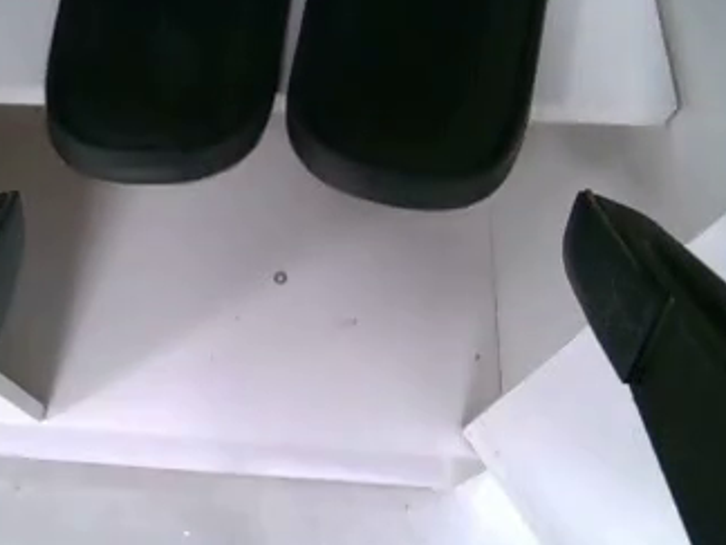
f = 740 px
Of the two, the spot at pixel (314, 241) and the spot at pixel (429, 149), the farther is the spot at pixel (314, 241).
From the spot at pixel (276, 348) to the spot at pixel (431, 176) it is 9 inches.
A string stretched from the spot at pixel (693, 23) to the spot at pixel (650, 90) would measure 1 inch.
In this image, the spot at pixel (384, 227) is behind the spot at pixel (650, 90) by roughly 8 inches.
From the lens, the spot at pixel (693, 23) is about 10 inches away.
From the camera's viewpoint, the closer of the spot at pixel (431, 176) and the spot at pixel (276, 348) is the spot at pixel (431, 176).
